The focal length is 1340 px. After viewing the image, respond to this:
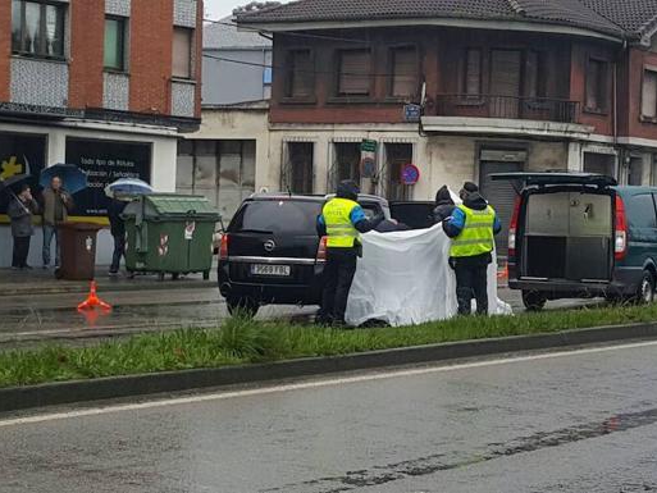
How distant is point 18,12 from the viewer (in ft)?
89.9

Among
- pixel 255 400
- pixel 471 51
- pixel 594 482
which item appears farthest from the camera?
pixel 471 51

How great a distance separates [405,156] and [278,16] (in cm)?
675

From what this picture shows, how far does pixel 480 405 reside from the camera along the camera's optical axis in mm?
10494

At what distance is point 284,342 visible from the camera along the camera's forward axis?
38.2 feet

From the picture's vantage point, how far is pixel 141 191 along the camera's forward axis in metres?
25.9

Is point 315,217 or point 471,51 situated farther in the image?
point 471,51

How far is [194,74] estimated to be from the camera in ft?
106

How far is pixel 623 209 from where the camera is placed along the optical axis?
18.5 metres

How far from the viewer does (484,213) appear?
15.8 meters

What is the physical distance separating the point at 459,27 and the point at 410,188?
519cm

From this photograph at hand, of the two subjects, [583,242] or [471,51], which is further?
[471,51]

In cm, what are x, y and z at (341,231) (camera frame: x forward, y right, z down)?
(1467, 14, -17)

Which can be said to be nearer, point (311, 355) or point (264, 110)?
point (311, 355)

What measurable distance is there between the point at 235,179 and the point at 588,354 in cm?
3258

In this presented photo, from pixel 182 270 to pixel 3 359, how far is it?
14.4 m

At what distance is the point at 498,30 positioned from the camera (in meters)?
41.8

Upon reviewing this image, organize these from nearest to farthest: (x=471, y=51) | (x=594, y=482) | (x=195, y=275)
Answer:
(x=594, y=482) → (x=195, y=275) → (x=471, y=51)

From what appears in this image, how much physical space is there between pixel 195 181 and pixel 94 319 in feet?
97.7

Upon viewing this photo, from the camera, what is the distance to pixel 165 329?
1512 cm

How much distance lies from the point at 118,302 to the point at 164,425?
1116 cm

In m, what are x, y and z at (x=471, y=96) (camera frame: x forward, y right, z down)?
(41.73, 4.46, -4.66)

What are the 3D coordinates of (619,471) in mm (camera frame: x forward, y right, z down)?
(7999, 1736, 1346)
